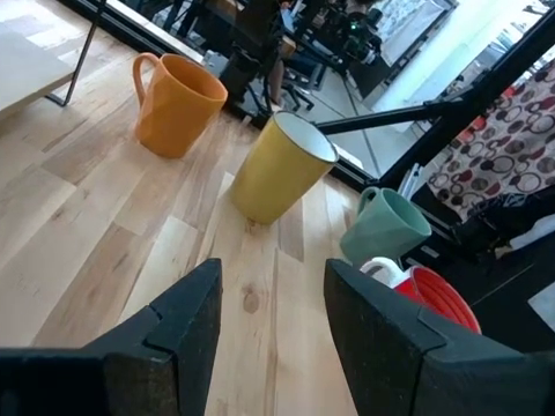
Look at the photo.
> how much further is the green mug at 386,227 than the orange mug at 178,105 from the cam
Measure in m.
0.099
> Compute the depth of the cream mug at 279,168 in camera coordinates. Measure in m.
0.427
> From the viewpoint of this shot, is the spot at 239,239 under 0.18 m away?
Nope
> Find the distance between the spot at 243,28 and the camera. Measure in m.
0.591
> Tell me the distance from the viewpoint to the spot at 179,259. Measure in m.
0.353
> What depth would a depth sensor at the camera report for the spot at 66,36? Measure in m.
0.525
> Could you estimate how far the spot at 379,261 is from the camera? Measure in m.
0.409
> Find the depth of the spot at 496,39. Measure in m.
4.022
